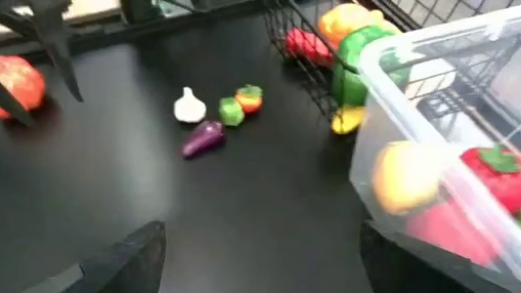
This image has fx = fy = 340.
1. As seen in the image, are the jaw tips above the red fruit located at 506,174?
No.
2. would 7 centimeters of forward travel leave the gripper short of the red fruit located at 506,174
Yes.
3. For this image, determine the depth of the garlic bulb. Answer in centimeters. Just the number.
41.4
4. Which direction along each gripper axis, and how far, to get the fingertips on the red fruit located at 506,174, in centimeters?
right by 21.6 / down by 3.8 / forward by 17.2
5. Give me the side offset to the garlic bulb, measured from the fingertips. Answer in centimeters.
left by 7.2
